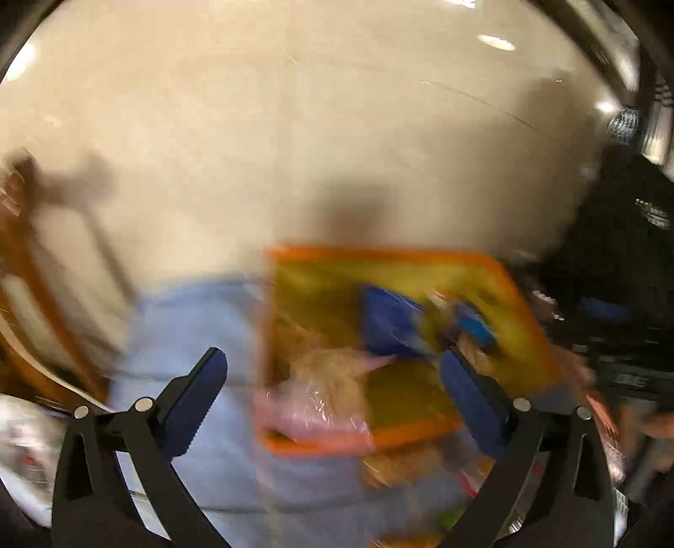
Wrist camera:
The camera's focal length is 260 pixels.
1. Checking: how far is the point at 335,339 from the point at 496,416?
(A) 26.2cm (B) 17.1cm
(A) 26.2cm
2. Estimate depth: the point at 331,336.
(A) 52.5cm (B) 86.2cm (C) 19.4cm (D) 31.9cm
(D) 31.9cm
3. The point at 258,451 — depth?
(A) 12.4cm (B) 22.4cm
(B) 22.4cm
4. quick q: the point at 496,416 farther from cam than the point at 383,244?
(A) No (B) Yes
(A) No
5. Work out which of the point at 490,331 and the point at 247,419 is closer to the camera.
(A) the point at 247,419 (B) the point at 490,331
(A) the point at 247,419
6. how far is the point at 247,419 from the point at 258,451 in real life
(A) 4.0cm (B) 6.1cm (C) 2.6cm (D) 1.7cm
(A) 4.0cm
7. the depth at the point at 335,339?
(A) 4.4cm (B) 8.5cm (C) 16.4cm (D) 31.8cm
(D) 31.8cm
